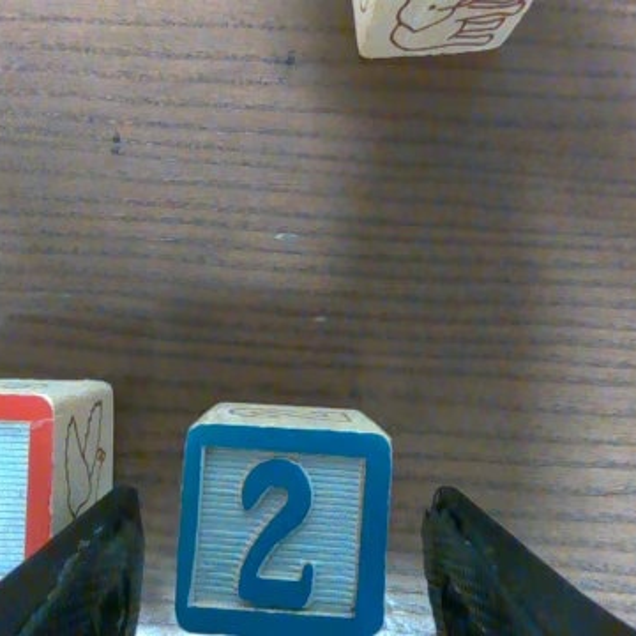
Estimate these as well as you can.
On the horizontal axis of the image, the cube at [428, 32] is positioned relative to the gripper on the right.
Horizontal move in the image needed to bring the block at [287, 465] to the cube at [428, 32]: right.
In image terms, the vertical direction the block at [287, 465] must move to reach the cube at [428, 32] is up.
